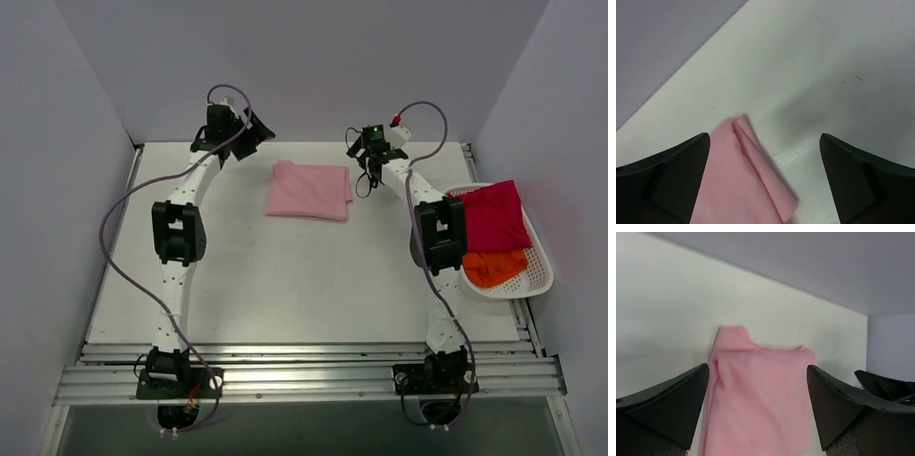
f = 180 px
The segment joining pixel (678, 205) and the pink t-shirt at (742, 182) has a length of 158mm.
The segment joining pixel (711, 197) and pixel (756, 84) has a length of 177mm.
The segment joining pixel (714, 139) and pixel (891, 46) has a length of 243mm.
